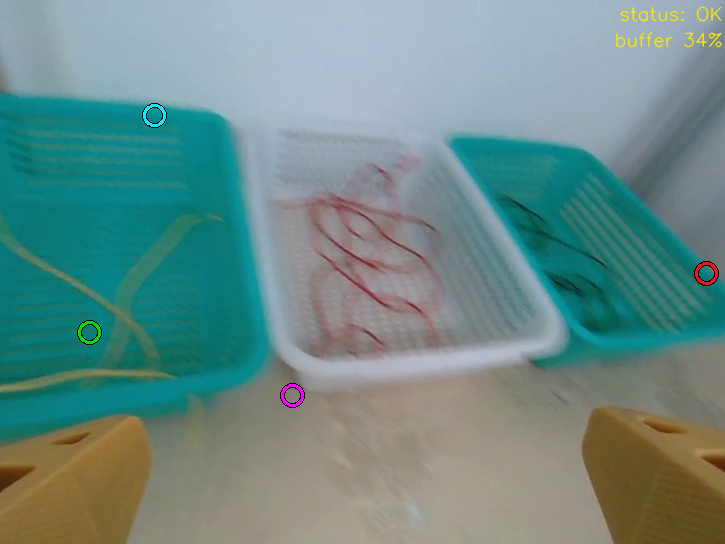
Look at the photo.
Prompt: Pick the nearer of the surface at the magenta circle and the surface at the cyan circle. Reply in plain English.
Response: That's the surface at the magenta circle.

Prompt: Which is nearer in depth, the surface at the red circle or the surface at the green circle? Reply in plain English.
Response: The surface at the green circle is nearer the lens.

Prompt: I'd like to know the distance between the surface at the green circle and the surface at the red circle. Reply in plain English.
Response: 67.1 centimeters

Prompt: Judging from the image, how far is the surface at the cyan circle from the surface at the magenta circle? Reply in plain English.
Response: 33.6 centimeters

